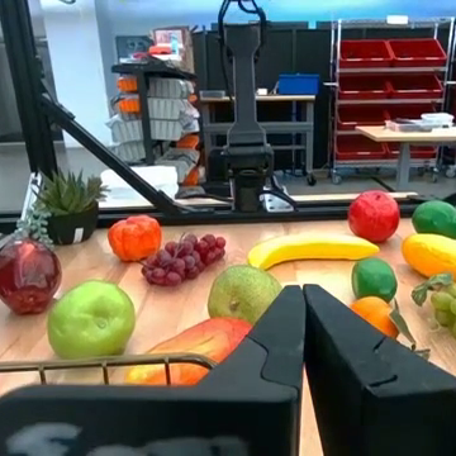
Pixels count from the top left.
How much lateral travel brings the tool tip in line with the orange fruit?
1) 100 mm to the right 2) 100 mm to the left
1) 100 mm to the right

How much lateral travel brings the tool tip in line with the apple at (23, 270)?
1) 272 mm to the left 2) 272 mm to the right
1) 272 mm to the left

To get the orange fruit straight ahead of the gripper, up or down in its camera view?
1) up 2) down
2) down

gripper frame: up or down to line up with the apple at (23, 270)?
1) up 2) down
2) down

